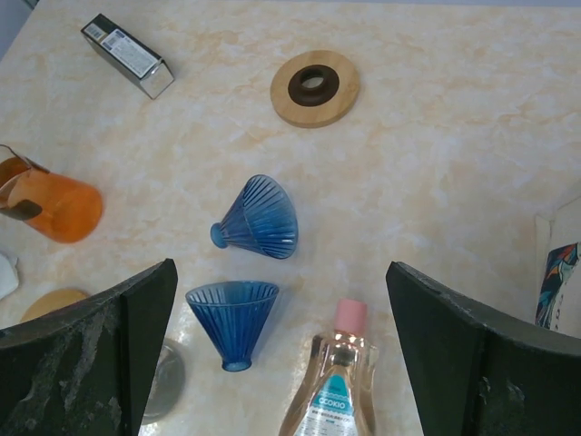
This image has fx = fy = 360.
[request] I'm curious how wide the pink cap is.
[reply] My estimate is 0.028m.
